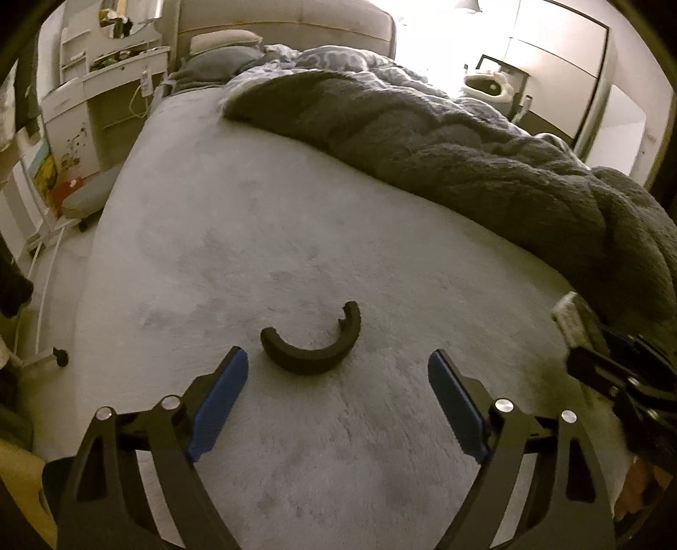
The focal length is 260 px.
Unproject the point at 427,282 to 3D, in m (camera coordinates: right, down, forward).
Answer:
(0.063, 0.001, 0.174)

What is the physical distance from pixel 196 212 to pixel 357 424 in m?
0.197

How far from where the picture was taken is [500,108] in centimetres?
114.9

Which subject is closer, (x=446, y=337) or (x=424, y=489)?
(x=424, y=489)

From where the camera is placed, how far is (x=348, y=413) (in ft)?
0.365

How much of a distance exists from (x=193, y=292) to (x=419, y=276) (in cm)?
15.1

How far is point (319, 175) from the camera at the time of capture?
25.2cm

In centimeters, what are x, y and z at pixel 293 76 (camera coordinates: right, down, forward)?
(-6.2, -28.9, 28.0)

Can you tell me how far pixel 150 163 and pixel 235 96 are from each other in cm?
17.1

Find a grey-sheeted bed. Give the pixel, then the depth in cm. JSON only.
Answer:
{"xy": [237, 237], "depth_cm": 17.8}

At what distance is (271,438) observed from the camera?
0.322 feet

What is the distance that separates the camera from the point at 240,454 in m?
0.091

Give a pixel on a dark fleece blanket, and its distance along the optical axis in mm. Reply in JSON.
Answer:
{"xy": [465, 160], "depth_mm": 217}

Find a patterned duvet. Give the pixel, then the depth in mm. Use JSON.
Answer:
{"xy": [338, 59], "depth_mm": 917}

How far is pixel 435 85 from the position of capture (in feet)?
5.033

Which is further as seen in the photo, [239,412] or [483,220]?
[483,220]

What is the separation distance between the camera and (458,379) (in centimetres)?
8.8

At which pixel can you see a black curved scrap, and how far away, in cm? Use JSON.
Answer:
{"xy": [309, 361], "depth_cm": 11.2}

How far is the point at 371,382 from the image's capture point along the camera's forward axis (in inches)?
4.85

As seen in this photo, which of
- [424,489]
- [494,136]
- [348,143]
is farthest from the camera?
[494,136]

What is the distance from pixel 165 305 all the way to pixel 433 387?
15.4 centimetres
